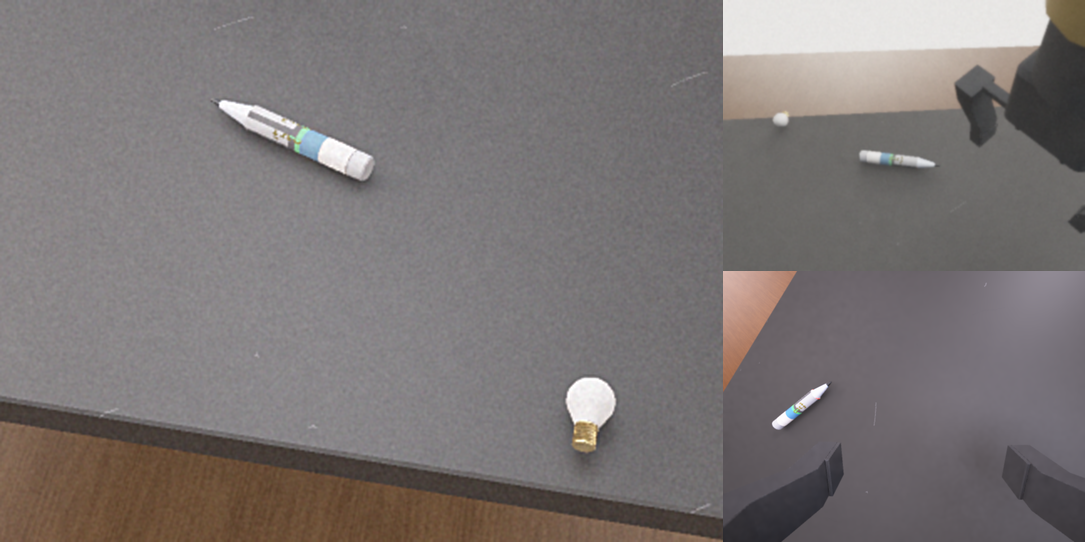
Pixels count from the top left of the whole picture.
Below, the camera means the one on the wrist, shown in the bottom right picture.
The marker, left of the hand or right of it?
Left, no doubt.
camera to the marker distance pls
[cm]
About 26.9 cm from the camera.
